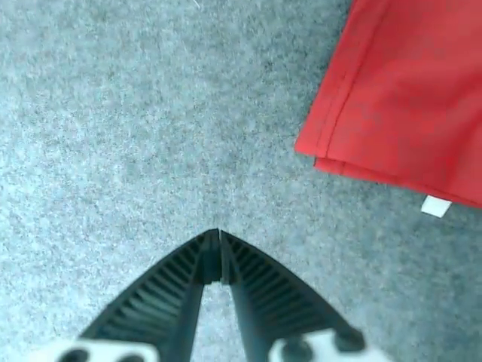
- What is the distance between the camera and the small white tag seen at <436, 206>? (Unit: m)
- ~0.222 metres
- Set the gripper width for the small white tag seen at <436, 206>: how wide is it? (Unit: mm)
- ~16 millimetres
